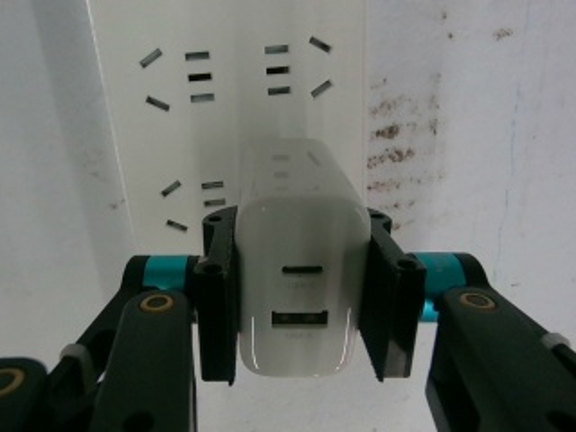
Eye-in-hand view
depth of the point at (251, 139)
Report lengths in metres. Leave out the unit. 0.133
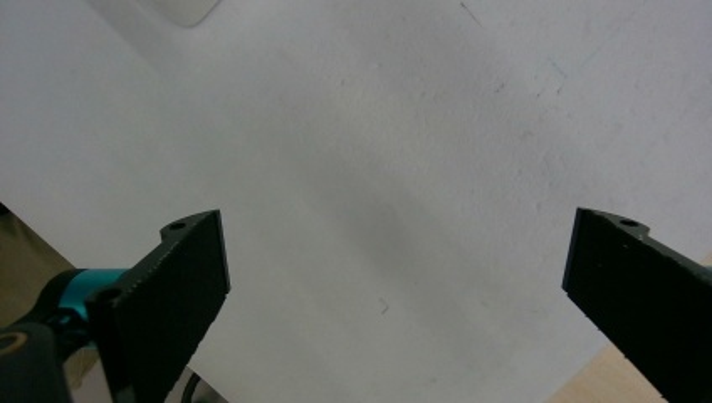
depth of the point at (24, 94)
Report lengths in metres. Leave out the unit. 0.184
